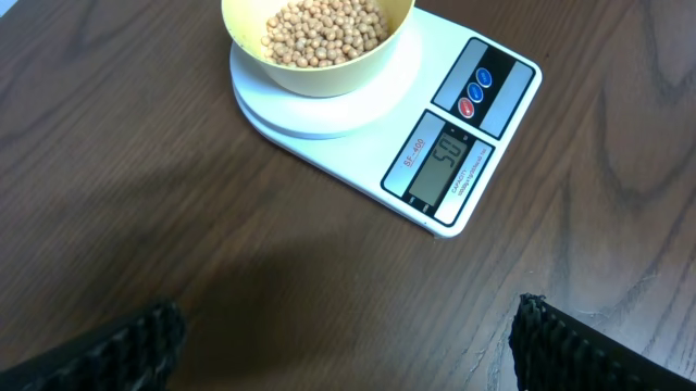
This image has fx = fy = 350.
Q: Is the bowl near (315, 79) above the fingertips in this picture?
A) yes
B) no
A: A
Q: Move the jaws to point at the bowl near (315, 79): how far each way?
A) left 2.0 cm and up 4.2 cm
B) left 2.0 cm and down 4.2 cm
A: A
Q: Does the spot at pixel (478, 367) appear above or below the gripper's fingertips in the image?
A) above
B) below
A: B
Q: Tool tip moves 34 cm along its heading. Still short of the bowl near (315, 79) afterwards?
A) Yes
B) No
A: B
